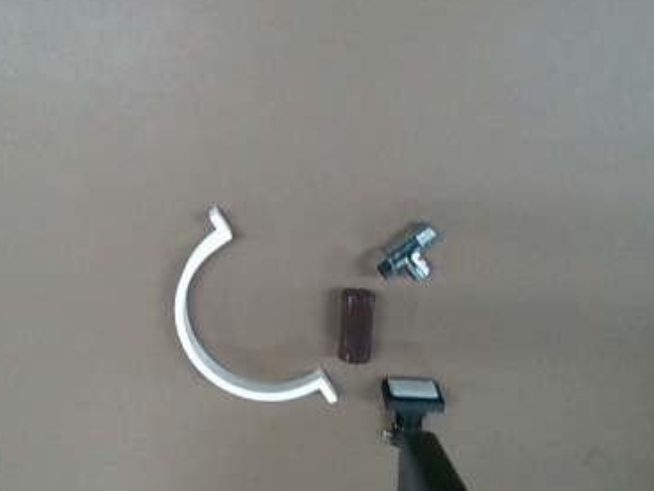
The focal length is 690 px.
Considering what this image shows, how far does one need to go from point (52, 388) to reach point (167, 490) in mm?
145

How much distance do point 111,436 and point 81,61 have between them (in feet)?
1.13

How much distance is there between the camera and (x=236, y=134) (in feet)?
1.93

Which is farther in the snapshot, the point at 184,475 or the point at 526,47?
the point at 184,475

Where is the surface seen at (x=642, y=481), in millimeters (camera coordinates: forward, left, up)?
(685, -285, -215)

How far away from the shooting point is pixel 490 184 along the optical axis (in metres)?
0.62

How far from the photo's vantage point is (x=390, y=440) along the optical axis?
651 mm

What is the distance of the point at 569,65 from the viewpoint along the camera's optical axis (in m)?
0.60

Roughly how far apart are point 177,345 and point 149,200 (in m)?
0.14

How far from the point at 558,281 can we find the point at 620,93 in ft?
0.55

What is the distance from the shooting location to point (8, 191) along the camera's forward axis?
58.2 cm

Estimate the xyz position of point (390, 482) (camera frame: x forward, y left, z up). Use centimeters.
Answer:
(66.6, -5.6, -22.0)

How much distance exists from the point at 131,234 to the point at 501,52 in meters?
0.35

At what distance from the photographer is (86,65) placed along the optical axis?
566 millimetres

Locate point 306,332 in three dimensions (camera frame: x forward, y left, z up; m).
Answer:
(0.630, 0.020, -0.078)

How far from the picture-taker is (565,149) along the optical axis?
0.62 metres

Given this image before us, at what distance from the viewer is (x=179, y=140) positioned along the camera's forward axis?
1.922 feet

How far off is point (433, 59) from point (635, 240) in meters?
0.24

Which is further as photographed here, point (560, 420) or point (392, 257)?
point (560, 420)

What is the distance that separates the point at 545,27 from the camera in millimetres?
594
